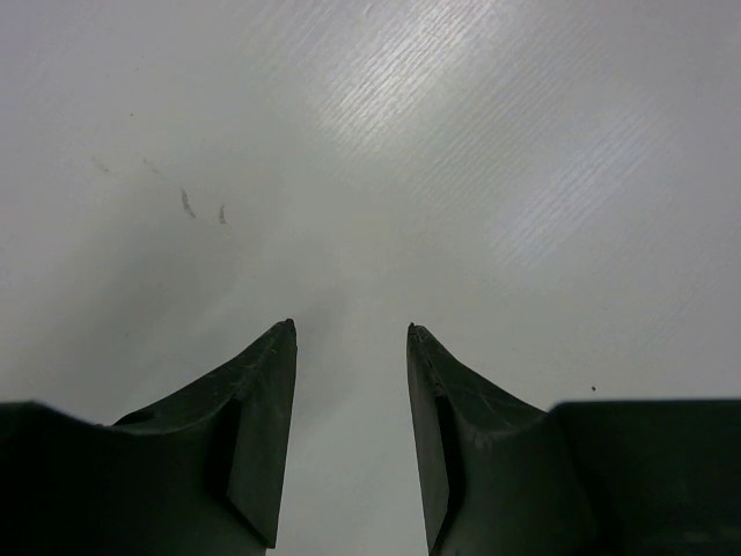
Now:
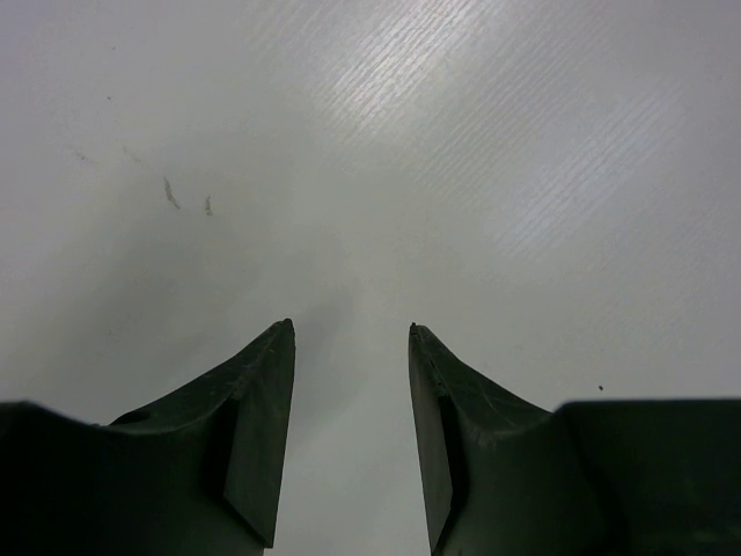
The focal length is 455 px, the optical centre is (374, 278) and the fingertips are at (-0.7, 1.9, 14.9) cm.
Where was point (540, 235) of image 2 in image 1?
[533, 242]
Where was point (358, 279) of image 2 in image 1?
[359, 284]
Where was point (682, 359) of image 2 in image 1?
[673, 361]
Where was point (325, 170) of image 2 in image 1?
[331, 182]
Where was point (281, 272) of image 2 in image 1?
[287, 278]
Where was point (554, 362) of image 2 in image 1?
[548, 363]
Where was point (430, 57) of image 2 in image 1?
[429, 77]
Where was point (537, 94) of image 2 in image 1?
[529, 110]
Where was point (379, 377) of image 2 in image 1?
[380, 376]
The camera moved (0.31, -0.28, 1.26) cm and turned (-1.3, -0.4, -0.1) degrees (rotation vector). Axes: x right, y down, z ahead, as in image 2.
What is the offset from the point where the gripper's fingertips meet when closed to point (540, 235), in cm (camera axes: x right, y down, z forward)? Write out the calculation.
Match in image 1: (533, 242)
Lens distortion: small
Corrected for the turn = (533, 242) rotated by (1.3, 0.4, 0.1) degrees = (537, 232)
Parallax in x = 537 - 540 = -3 px, too small to triangulate
Depth by eye ≈ 23.2 cm
Right of the camera = (x - centre x) × depth / focal length = (540 - 374) × 23.2 / 455 = 8.5 cm
Down from the camera = (y - centre y) × depth / focal length = (235 - 278) × 23.2 / 455 = -2.2 cm
Offset = (right, down, depth) - fingertips = (8.5, -2.2, 23.2) - (-0.7, 1.9, 14.9) = (9.2, -4.1, 8.3) cm
If I closed now, would that point be between the fingertips? no
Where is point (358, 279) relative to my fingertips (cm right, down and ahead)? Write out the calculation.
Match in image 1: (359, 284)
Lens distortion: small
Corrected for the turn = (359, 284) rotated by (1.3, 0.4, 0.1) degrees = (362, 274)
Parallax in y = 274 - 279 = -5 px, too small to triangulate
Depth by eye ≈ 22.3 cm
Right of the camera = (x - centre x) × depth / focal length = (358 - 374) × 22.3 / 455 = -0.8 cm
Down from the camera = (y - centre y) × depth / focal length = (279 - 278) × 22.3 / 455 = 0.0 cm
Offset = (right, down, depth) - fingertips = (-0.8, 0.0, 22.3) - (-0.7, 1.9, 14.9) = (-0.1, -1.9, 7.4) cm
If I closed now, would that point be between the fingertips? no
